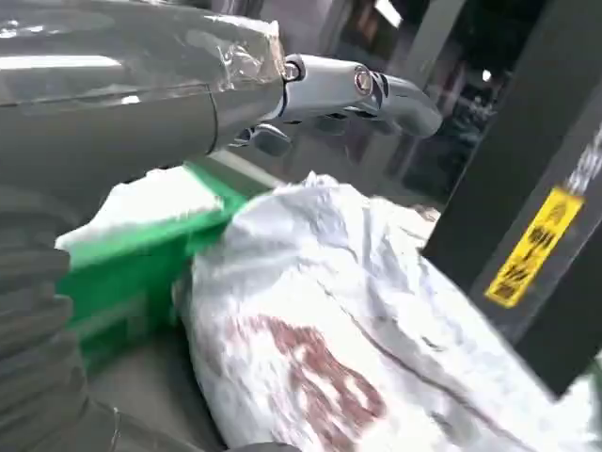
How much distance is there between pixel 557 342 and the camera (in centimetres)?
24.5

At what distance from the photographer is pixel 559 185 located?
23.7 cm

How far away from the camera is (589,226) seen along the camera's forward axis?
23.1cm

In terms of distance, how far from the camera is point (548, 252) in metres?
0.24

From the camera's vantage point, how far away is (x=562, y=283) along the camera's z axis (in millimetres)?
240

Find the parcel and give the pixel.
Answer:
(336, 349)

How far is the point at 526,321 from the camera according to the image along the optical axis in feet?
0.83

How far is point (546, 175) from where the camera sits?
0.24m

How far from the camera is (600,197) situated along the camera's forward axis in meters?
0.23

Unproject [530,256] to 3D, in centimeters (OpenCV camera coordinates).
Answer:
(14.7, 2.0, 24.8)
